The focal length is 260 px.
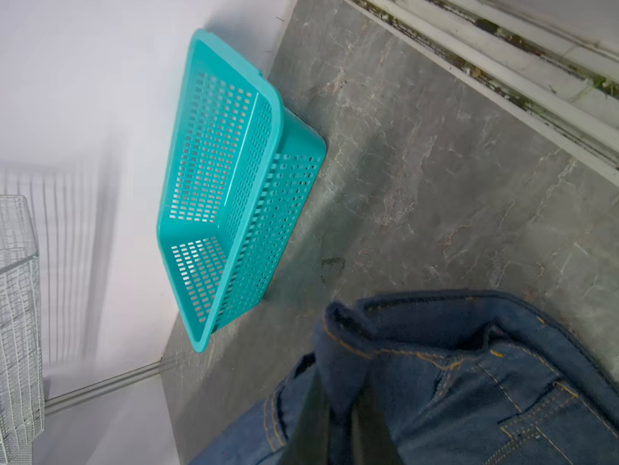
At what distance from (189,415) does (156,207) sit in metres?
0.523

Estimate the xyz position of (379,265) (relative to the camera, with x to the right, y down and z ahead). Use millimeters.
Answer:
(78, 33, 280)

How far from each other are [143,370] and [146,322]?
0.882ft

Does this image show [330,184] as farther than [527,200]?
Yes

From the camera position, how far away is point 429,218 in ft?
0.777

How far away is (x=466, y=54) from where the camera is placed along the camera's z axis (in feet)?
0.691

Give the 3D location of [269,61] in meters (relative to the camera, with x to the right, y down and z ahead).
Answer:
(-0.060, -0.251, 0.413)

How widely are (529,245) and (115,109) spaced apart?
0.515 meters

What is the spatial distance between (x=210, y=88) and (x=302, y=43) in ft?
0.492

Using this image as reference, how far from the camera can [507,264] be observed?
192mm

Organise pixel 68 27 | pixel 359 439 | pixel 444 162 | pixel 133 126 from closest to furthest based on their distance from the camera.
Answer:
pixel 359 439
pixel 444 162
pixel 68 27
pixel 133 126

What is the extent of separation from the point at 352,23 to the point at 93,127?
37.7cm

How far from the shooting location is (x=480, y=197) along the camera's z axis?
8.03 inches

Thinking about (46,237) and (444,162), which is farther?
(46,237)

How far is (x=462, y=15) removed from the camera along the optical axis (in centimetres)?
21.7

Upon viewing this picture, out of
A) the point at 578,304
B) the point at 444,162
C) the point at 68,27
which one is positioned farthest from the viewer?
the point at 68,27

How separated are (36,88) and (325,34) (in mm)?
354

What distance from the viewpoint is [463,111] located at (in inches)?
8.31

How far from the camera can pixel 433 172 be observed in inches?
9.16

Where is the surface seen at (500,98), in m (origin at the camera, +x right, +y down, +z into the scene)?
(0.152, -0.100, 0.191)

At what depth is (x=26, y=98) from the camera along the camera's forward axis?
348 millimetres

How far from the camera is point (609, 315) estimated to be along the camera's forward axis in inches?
5.96

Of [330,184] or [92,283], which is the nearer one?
[330,184]
